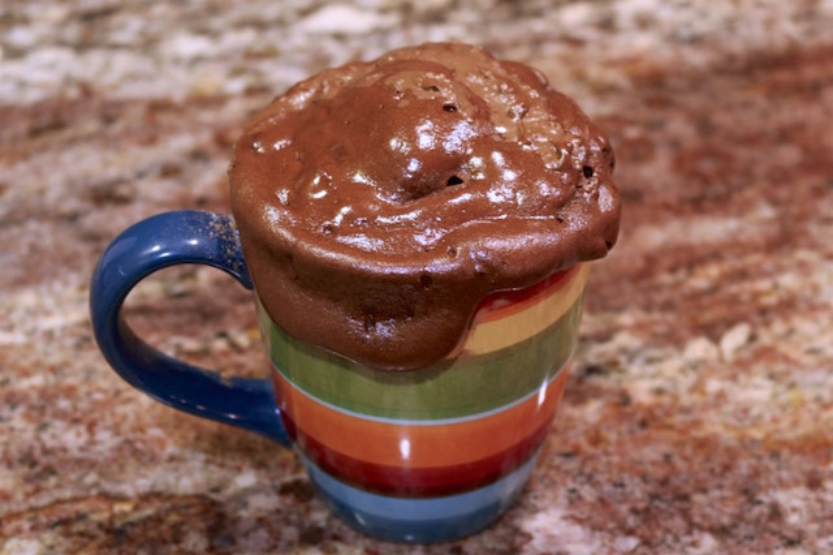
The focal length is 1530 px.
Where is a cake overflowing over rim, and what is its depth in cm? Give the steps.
Location: (417, 199)
Endpoints: (245, 246), (608, 145)
Span in pixels = sqrt((608 - 245)**2 + (246 - 145)**2) = 377 px
True span ~ 9.1 cm
Depth = focal length * true span / span in pixels = 1530 * 9.1 / 377 = 36.9 cm
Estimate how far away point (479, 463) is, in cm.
39.5
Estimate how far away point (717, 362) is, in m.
0.480
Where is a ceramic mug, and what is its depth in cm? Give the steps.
Location: (363, 411)
Endpoints: (90, 305), (539, 442)
Span in pixels = sqrt((539 - 90)**2 + (442 - 305)**2) = 469 px
True span ~ 11.9 cm
Depth = focal length * true span / span in pixels = 1530 * 11.9 / 469 = 38.8 cm
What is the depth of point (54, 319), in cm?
49.4
